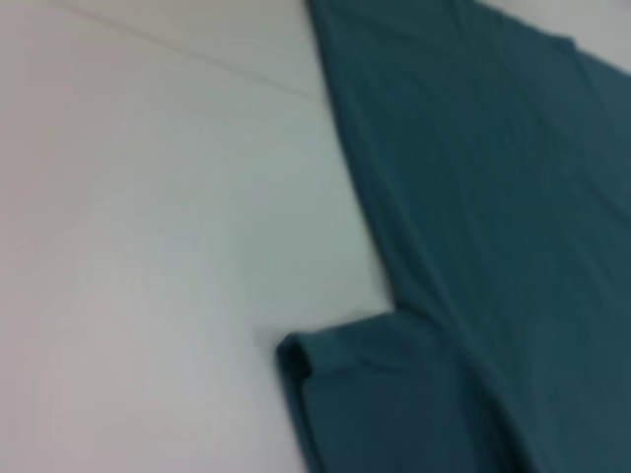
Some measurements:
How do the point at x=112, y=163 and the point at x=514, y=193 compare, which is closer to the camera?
The point at x=112, y=163.
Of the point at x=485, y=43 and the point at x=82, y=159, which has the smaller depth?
That's the point at x=82, y=159.
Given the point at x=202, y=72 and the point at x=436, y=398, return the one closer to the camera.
The point at x=436, y=398 is nearer the lens.
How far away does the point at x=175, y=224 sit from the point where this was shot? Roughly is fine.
I'd say 26 cm.
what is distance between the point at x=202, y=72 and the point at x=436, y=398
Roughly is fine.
My estimate is 22 cm.
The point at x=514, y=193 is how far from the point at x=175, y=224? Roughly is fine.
The distance is about 26 cm.
